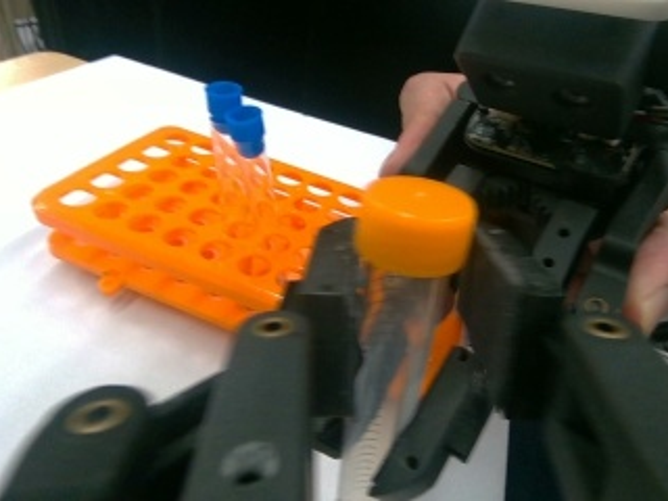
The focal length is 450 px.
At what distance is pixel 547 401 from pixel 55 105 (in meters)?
0.493

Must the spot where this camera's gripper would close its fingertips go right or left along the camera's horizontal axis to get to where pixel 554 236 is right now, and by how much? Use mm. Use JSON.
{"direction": "right", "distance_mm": 41}

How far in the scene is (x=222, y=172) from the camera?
23.0 centimetres

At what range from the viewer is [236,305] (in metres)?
0.250

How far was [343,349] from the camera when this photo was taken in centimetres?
7.5

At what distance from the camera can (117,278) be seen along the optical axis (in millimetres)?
260

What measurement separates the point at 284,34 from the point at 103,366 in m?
1.043

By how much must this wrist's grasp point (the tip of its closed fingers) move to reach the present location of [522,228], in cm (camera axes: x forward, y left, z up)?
(2.7, -4.2, 1.3)

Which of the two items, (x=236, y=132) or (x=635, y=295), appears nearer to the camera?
(x=635, y=295)

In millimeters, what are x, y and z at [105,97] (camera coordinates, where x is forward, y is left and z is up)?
(463, 228, 154)

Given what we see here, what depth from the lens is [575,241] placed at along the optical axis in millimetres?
114

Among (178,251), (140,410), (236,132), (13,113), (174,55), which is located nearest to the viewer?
(140,410)

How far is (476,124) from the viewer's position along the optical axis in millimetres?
134

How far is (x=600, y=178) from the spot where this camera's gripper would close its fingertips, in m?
0.058

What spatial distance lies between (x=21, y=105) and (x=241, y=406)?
484mm

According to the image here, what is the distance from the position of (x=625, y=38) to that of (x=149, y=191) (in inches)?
10.13

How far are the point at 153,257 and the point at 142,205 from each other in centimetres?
4.1

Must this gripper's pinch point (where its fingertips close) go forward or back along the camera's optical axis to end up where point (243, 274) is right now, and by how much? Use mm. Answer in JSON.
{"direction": "forward", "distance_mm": 123}

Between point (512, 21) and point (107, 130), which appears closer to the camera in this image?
point (512, 21)

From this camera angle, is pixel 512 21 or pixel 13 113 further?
pixel 13 113

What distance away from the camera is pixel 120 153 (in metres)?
0.300

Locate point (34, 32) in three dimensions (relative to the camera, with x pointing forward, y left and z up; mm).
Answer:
(1516, 971, 710)

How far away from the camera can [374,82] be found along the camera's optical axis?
1.065 metres

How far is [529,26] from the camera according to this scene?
9.7 cm

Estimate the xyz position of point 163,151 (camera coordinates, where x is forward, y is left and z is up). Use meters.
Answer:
(0.325, 0.119, 0.070)

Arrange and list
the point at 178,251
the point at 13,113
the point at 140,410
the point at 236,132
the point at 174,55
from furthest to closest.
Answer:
the point at 174,55
the point at 13,113
the point at 178,251
the point at 236,132
the point at 140,410

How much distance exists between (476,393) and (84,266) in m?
0.239
